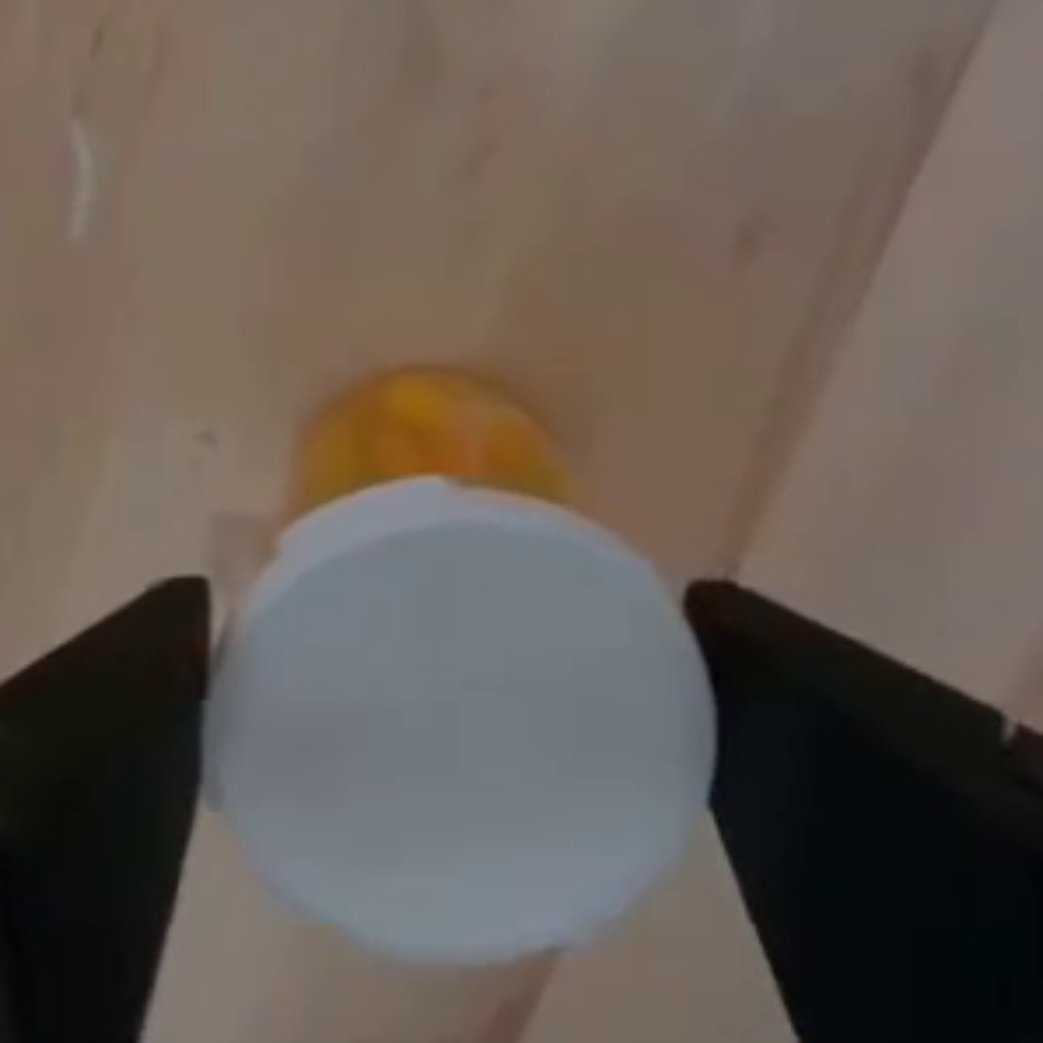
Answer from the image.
### Depth to the white cap, please. [centimeters]
Roughly 9.1 cm from the viewpoint.

### Does the white cap measure less than 3 cm from side to side? Answer yes or no.
no

